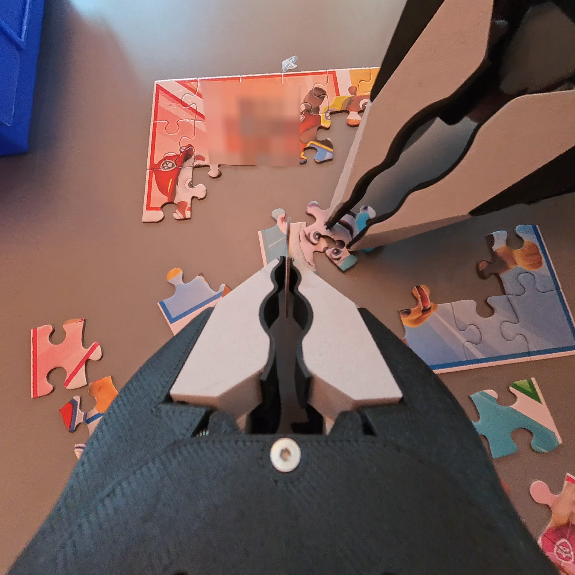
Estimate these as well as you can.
Question: Distance of pixel 22,532 from the lens? Measure in cm. No need to be exact.
Answer: ~13 cm.

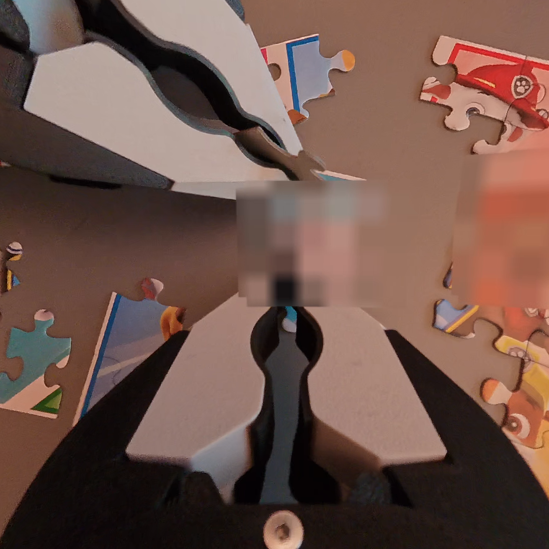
Question: Distance of pixel 312,498 from the lens? Measure in cm. No need to be exact.
Answer: ~14 cm.

